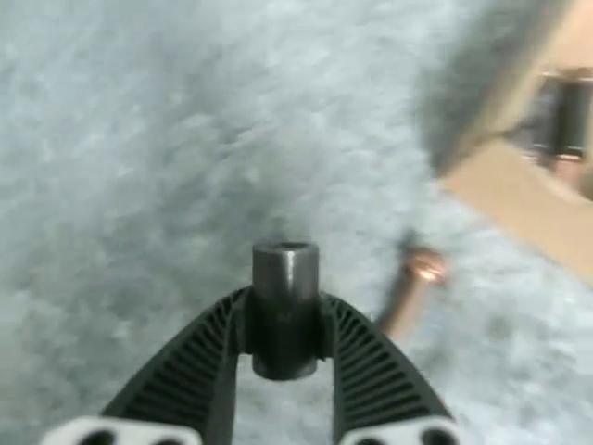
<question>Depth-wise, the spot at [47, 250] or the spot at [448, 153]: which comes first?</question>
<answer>spot at [47, 250]</answer>
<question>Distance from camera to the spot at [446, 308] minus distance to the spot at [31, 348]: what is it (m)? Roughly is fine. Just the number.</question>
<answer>0.03</answer>
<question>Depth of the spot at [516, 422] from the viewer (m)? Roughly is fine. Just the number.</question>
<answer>0.17</answer>
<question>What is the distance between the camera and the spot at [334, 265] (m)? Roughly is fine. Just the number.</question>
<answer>0.18</answer>
